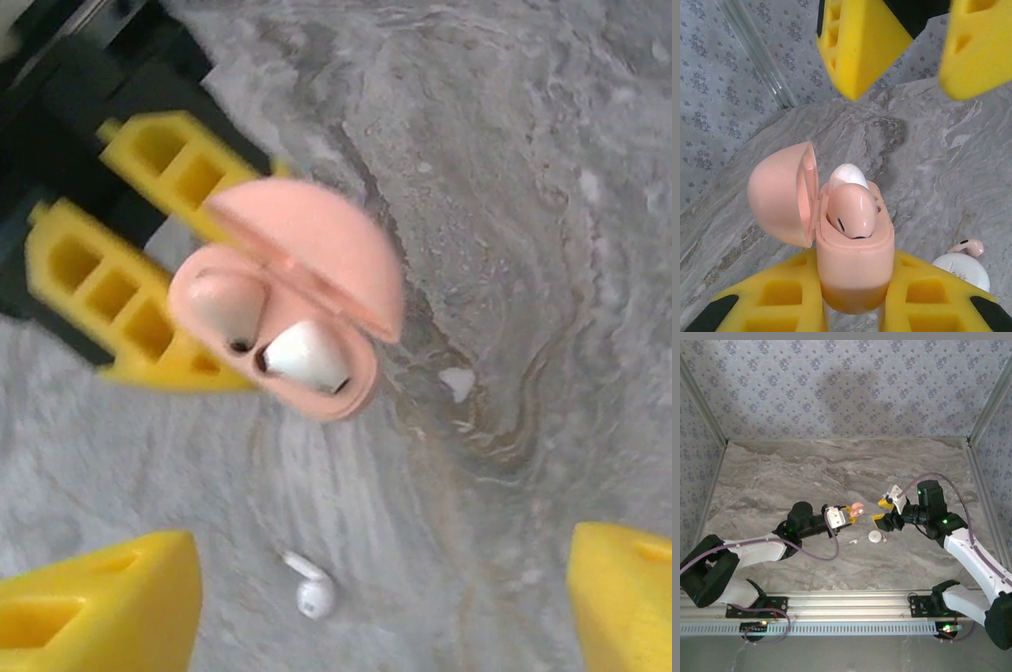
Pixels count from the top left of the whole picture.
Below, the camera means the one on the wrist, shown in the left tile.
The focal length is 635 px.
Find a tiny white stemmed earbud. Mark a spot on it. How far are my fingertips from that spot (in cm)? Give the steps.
Where the fingertips would meet: at (384, 558), depth ≈ 9.3 cm
Tiny white stemmed earbud: at (315, 590), depth ≈ 27.6 cm
Forward = object depth - fingertip depth = 27.6 - 9.3 = 18.3 cm
Right of the fingertips ≈ -2.9 cm
Down from the fingertips ≈ 8.4 cm
Distance = √(forward² + right² + down²) = √(18.3² + (-2.9)² + 8.4²) = 20.3 cm
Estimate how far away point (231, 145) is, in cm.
14.6
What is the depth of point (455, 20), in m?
0.57
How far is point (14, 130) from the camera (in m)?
0.14
